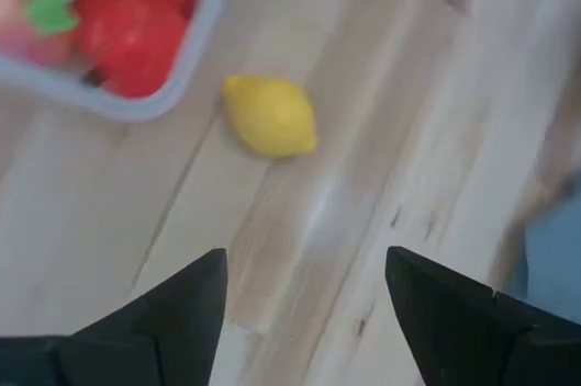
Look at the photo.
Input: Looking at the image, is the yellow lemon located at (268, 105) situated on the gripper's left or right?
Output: Confirmed: left.
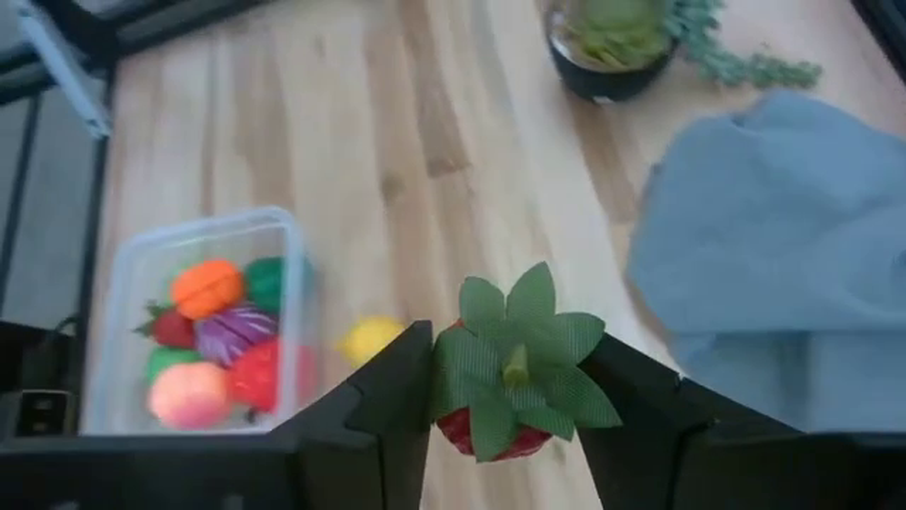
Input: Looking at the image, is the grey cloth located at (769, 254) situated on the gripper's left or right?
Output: Confirmed: right.
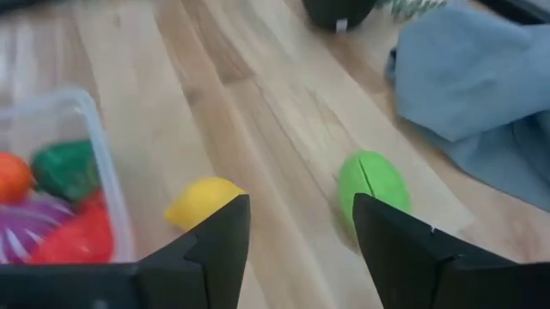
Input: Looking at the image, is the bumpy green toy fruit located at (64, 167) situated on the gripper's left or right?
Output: Confirmed: left.
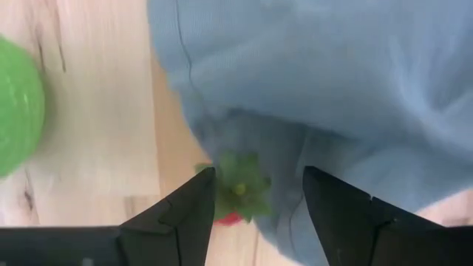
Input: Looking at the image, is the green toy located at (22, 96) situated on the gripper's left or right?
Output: Confirmed: left.
